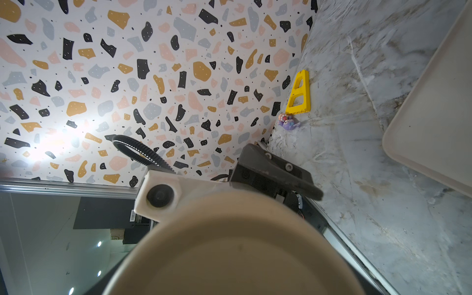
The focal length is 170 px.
[request] Along the gripper's pointing direction, how far is the fingertip plane from the beige tray at (426,140)?
[reply] 16.3 centimeters
[request] How far are the gripper fingertips from the round beige lid at (271,256)?
[reply] 4.7 centimeters
[request] In which lateral direction, left or right, does the beige tray at (426,140) sit relative to the gripper?
[reply] right
